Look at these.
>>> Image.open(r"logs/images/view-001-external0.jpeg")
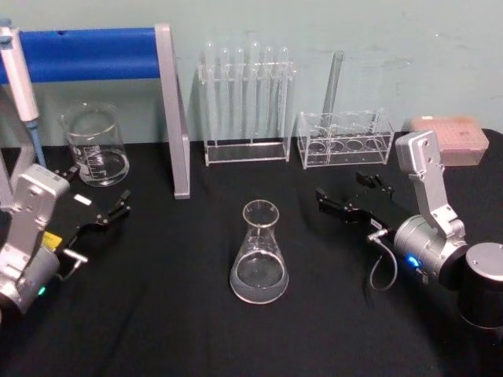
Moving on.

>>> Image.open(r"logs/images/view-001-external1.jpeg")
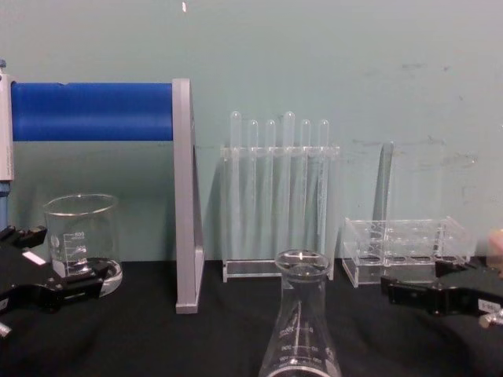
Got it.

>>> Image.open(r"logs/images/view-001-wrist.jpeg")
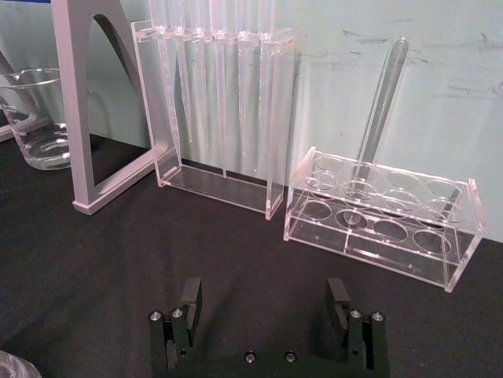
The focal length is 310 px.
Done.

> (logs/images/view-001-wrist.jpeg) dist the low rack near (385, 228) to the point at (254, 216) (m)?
0.139
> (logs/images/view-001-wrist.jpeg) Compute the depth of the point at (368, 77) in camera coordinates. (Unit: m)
0.296
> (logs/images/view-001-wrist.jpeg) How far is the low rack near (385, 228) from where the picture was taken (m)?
0.319
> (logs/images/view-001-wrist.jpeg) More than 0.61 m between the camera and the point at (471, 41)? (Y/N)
N.
